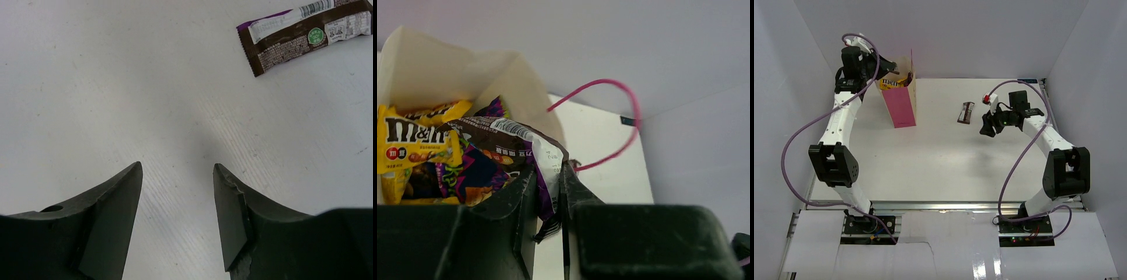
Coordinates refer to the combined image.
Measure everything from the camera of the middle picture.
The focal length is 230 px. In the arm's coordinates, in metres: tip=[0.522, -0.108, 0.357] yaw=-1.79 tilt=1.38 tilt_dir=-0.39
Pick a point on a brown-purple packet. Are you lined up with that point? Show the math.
Brown-purple packet: pixel (507, 135)
Spot straight below the gripper: (428, 215)
Gap right in the picture ≈ -0.027 m (measured parallel to the ground, though from here the point appears right of the landing spot)
Gap up in the picture ≈ 0.020 m
Picture right, in the arm's axes = (cos(yaw), sin(yaw)) = (cos(-1.79), sin(-1.79)) = (-0.217, -0.976)
Picture up, in the arm's axes = (-sin(yaw), cos(yaw)) = (0.976, -0.217)
Move = gap right · picture right + gap up · picture up = -0.027 · (-0.217, -0.976) + 0.020 · (0.976, -0.217) = (0.025, 0.022) m
Goal = tip + move = (0.522, -0.108) + (0.025, 0.022) = (0.547, -0.086) m
Length of the move = √(0.025² + 0.022²) = 0.033 m
Lined up (within 0.02 m)? 0.033 ≥ 0.02, so no
